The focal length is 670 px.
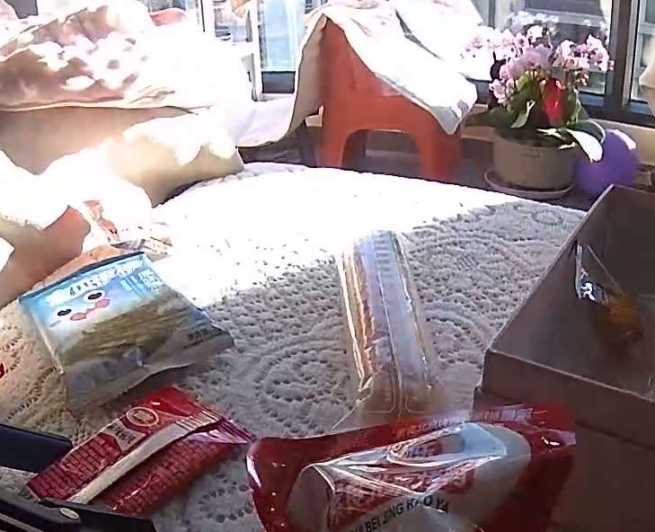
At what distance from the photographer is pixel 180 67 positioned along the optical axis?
19.15 inches

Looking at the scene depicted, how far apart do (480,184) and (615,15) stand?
76.0 cm

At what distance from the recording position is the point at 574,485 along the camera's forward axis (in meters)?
0.22

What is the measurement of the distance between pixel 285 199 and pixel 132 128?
0.441 feet

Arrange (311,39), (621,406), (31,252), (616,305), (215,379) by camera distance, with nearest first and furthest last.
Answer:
(621,406), (616,305), (215,379), (31,252), (311,39)

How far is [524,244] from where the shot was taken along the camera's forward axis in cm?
44.0

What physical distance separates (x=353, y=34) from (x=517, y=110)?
51.4cm

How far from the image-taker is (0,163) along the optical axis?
1.334 feet

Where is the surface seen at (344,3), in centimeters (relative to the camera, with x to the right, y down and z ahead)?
(3.1, -79.1, 189.9)

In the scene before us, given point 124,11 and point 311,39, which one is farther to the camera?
point 311,39

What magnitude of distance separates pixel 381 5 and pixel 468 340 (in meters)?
1.80

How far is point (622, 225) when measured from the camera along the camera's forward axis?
1.164 ft

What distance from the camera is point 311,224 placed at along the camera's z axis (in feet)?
1.60

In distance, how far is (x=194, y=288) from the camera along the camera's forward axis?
16.42 inches

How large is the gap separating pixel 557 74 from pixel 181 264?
162.6cm

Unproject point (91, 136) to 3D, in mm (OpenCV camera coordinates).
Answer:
(-175, -102, 473)

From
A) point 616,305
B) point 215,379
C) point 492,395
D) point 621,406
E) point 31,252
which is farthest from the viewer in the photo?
point 31,252

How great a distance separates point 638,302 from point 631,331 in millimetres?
24

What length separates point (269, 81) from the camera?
259.0 cm

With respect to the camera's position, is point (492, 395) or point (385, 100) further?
point (385, 100)

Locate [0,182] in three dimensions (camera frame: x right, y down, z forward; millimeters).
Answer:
(-217, -64, 407)

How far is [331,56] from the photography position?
1.82 meters

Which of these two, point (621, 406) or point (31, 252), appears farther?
point (31, 252)
